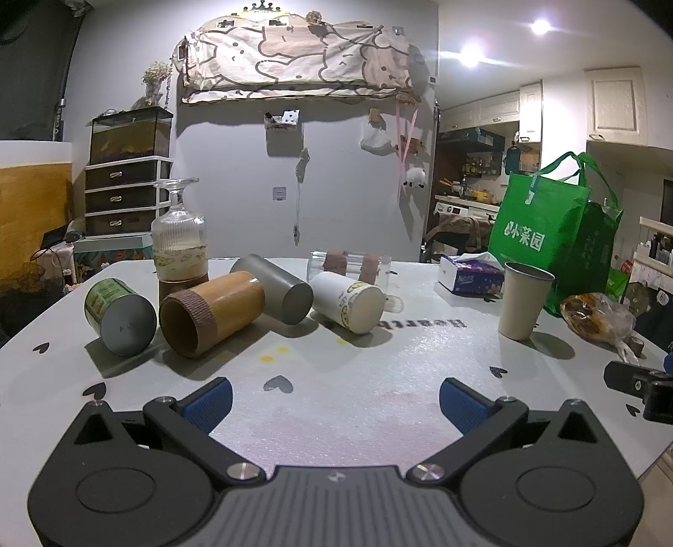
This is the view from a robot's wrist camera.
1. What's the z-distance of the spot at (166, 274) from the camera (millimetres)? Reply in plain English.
The spot at (166, 274) sits 352 millimetres from the camera.
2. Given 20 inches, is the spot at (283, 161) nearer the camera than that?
nope
